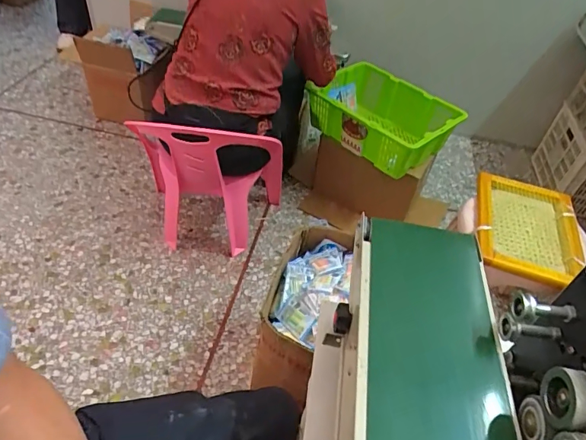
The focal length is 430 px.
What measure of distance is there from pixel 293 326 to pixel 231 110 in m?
0.629

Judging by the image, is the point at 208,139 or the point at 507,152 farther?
the point at 507,152

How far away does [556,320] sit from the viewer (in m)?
0.443

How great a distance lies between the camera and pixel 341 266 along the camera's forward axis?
1.047 meters

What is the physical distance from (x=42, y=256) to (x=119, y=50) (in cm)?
81.8

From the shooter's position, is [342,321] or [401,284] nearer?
[342,321]

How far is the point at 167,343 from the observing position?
51.29 inches

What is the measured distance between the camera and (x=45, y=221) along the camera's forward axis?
1.572 metres

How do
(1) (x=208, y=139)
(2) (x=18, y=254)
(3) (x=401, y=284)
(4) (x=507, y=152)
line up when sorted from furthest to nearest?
(4) (x=507, y=152), (2) (x=18, y=254), (1) (x=208, y=139), (3) (x=401, y=284)

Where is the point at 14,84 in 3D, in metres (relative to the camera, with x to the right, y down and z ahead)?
(-1.389, -0.673, 2.152)

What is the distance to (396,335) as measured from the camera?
1.939 ft

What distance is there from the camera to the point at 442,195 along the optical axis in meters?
1.938

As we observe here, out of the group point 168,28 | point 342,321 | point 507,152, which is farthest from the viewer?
point 507,152

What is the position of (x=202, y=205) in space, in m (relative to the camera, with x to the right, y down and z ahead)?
(-0.359, -0.059, 1.704)

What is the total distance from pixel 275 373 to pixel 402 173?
0.833 meters

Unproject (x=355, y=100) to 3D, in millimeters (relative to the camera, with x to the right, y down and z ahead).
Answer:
(263, -502, 1811)

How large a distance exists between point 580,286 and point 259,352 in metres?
0.731

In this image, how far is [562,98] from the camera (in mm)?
2061

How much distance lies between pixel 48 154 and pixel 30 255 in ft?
1.691

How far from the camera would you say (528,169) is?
2243 mm

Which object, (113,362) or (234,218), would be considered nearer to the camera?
(113,362)

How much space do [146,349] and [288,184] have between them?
0.872 m

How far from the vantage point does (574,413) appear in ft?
1.134
